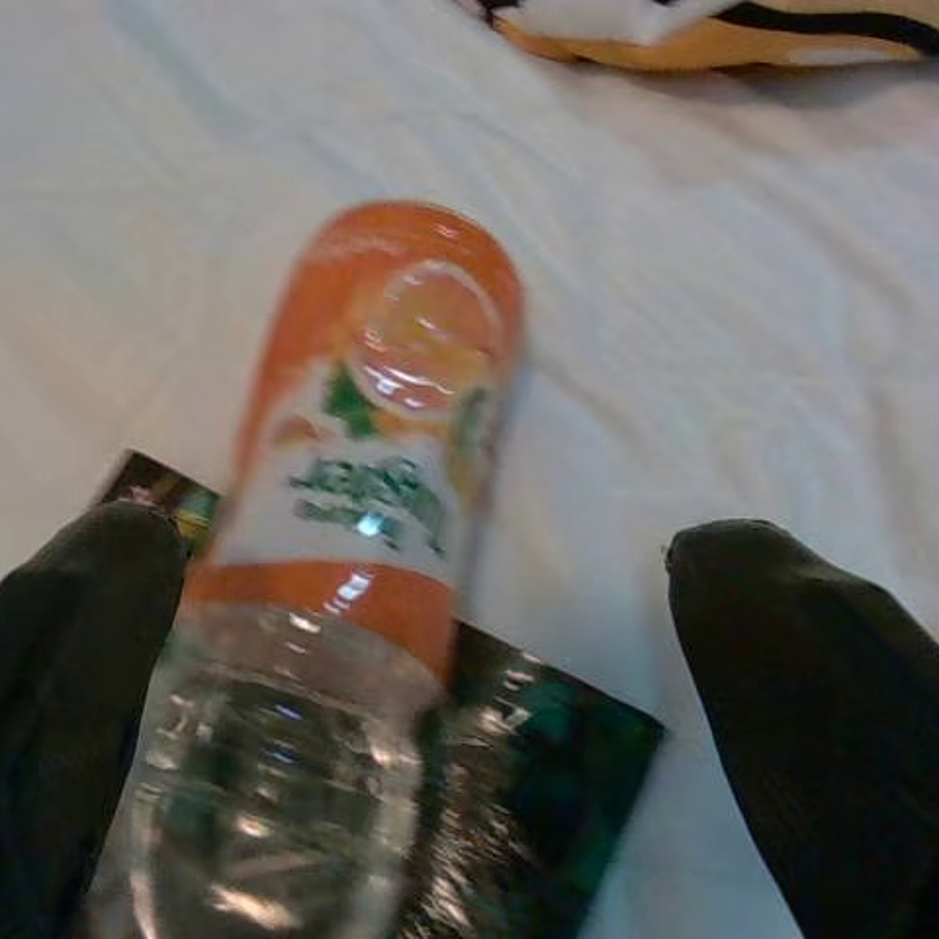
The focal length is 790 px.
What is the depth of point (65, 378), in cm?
24.5
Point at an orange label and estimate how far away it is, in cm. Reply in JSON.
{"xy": [388, 360], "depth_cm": 16.1}
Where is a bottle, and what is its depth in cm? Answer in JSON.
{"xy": [345, 490], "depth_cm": 15.2}
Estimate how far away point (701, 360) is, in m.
0.205
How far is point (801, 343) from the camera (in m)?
0.202
